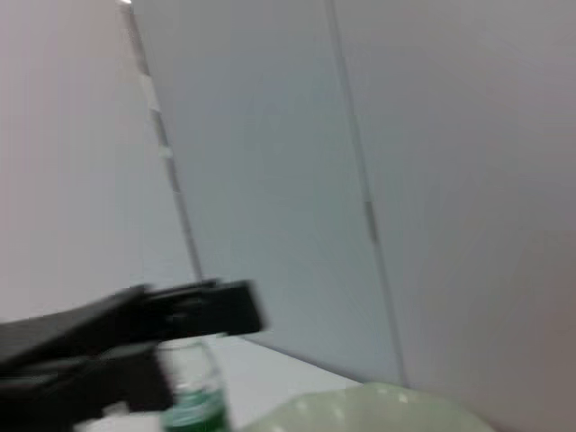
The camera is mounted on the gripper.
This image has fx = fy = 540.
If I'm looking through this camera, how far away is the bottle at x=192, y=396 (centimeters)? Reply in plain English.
In this image, the depth of the bottle at x=192, y=396 is roughly 43.7 centimeters.
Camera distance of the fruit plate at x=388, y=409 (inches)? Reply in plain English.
The distance from the camera to the fruit plate at x=388, y=409 is 18.3 inches.
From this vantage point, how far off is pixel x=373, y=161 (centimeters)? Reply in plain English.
From where the picture was taken, pixel x=373, y=161 is about 50.5 centimeters away.
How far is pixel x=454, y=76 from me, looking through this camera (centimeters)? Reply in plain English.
Pixel x=454, y=76 lies at roughly 41.7 centimeters from the camera.
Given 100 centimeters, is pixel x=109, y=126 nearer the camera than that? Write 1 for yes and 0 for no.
1
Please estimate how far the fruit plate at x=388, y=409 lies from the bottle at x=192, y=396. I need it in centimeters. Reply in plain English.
The real-world distance between the fruit plate at x=388, y=409 and the bottle at x=192, y=396 is approximately 16.4 centimeters.
